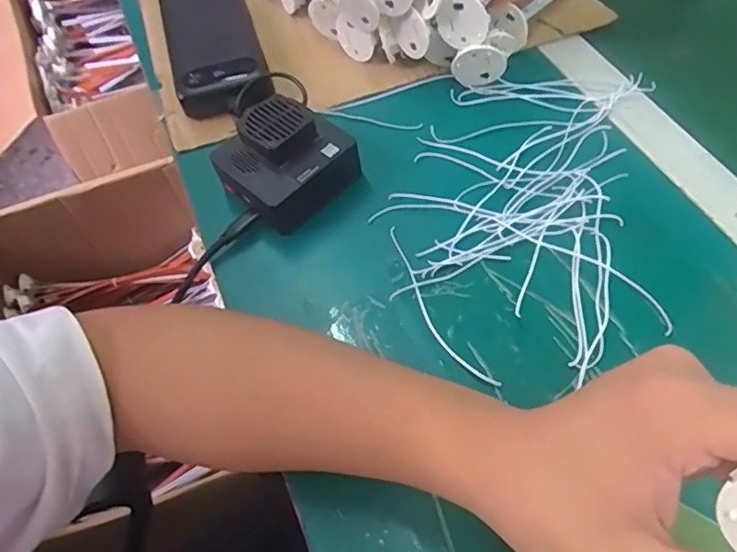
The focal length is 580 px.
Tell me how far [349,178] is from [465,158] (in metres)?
0.085

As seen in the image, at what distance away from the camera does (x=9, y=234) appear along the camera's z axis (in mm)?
1072

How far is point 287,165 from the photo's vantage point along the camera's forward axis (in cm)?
38.3

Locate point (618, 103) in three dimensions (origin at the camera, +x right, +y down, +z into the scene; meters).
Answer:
(0.185, -0.128, 0.422)

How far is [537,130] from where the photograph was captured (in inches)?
16.35

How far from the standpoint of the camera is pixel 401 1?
1.348 feet

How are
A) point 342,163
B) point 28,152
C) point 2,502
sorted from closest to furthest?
point 2,502
point 342,163
point 28,152

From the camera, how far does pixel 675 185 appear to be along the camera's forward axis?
37.7 centimetres

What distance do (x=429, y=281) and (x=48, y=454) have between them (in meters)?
0.217

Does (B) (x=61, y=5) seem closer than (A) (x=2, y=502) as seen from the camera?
No

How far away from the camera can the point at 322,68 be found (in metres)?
0.496

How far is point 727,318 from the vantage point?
0.320 meters

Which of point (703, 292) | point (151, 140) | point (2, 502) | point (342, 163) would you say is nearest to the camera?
point (2, 502)

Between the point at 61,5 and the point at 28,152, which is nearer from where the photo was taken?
the point at 61,5

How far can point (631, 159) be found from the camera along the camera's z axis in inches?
15.35

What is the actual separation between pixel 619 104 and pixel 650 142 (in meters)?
0.044

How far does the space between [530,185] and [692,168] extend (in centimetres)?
11.1

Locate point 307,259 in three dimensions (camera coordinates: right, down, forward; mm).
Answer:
(-40, -11, 385)

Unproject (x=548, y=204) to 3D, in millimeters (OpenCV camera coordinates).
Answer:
(118, -47, 374)

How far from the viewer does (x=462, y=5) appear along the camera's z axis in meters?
0.399

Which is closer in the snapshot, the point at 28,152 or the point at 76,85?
the point at 76,85

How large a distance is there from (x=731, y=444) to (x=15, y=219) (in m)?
1.166

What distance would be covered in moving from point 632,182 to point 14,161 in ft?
6.466
